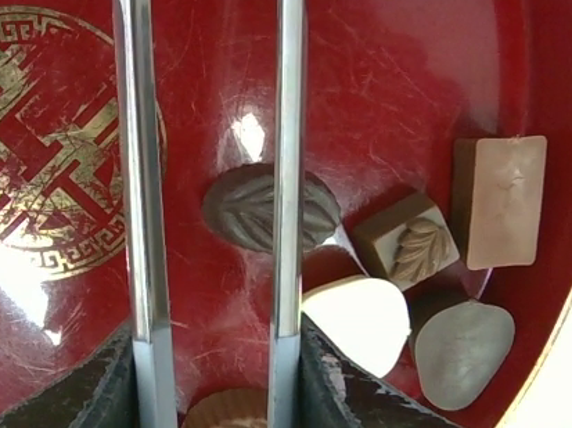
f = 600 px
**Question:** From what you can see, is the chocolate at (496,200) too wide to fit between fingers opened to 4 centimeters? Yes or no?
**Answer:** no

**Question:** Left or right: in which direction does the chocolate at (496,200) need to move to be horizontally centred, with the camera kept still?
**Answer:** left

